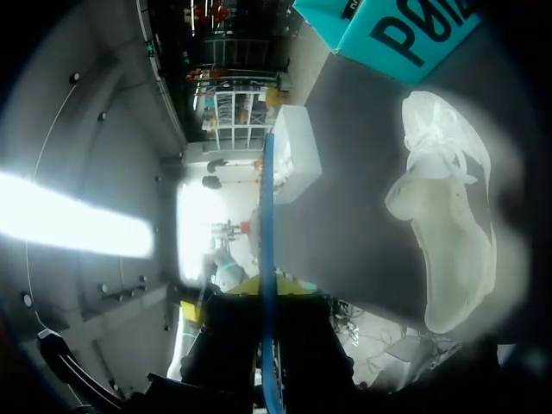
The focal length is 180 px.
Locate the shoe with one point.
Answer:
(448,208)

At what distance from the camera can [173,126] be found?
3959mm

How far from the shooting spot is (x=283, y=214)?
106.3cm

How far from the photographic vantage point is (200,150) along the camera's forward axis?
5113mm

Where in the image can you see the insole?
(268, 224)

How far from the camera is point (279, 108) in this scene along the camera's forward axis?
2.912 m

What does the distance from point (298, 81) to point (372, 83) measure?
2.865 m

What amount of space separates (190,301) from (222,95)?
12.038ft

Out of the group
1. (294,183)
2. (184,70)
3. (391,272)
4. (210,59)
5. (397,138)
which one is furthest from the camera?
(210,59)

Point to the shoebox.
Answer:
[405, 29]

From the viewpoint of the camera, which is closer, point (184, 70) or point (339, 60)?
point (339, 60)

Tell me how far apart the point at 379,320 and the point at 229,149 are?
5402 millimetres

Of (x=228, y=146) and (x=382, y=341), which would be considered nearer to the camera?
(x=382, y=341)

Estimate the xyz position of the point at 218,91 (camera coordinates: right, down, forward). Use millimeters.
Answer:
(-947, -2167, 2773)

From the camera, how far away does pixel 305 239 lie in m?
0.729

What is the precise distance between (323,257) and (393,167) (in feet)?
1.290

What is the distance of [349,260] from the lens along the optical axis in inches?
16.77

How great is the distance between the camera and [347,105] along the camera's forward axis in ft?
1.229

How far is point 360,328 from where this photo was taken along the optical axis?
1.318m

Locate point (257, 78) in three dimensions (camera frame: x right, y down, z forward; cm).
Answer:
(-23.5, -248.7, 280.7)
